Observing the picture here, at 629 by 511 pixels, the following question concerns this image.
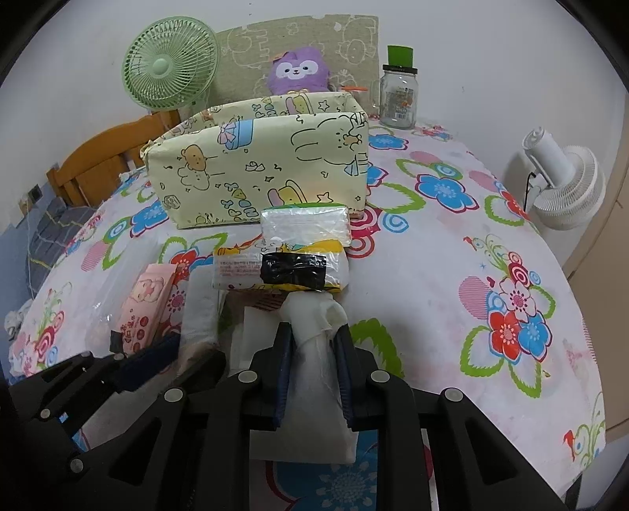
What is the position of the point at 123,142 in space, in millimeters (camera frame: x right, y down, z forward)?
(-646, -433, 549)

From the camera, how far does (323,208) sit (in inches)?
5.24

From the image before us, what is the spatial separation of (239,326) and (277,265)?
0.056m

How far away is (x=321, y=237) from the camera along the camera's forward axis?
0.446ft

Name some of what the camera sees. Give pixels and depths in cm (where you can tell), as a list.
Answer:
- yellow tissue pack [283,267]: 12.3 cm
- pale-yellow cartoon fabric bin [260,169]: 17.7 cm
- clear tissue pack [305,226]
- purple plush [299,71]: 38.5 cm
- white fan [566,185]
- glass jar [398,96]

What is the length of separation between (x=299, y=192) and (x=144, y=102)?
1.503 feet

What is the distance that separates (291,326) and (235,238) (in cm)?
12.9

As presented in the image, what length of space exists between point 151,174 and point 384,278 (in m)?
0.220

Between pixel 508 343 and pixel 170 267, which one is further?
pixel 170 267

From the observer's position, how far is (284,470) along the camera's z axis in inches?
3.65

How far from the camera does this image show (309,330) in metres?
0.108

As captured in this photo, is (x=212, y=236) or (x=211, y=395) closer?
(x=211, y=395)

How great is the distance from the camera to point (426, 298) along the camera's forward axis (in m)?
0.157

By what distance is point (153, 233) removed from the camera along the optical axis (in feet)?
0.774

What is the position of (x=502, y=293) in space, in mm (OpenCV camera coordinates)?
(153, 19, 151)

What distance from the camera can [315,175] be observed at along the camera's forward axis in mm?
182

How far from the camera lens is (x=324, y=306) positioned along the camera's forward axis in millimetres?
115

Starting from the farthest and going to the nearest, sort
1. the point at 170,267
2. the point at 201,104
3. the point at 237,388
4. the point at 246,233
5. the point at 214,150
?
1. the point at 201,104
2. the point at 246,233
3. the point at 170,267
4. the point at 214,150
5. the point at 237,388
